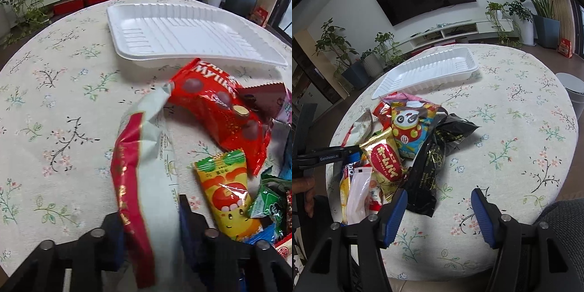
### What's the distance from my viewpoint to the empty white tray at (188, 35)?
The empty white tray at (188, 35) sits about 24.1 cm away.

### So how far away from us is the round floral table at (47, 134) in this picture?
Its depth is about 14.0 cm.

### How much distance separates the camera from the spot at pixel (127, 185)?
About 9.8 cm.

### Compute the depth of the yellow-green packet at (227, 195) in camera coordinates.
Maybe 10.2 cm.

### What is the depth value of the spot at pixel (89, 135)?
It's about 14.0 cm away.

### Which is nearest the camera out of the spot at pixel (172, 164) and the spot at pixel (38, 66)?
The spot at pixel (172, 164).

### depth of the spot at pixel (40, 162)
It's roughly 12.7 cm from the lens.

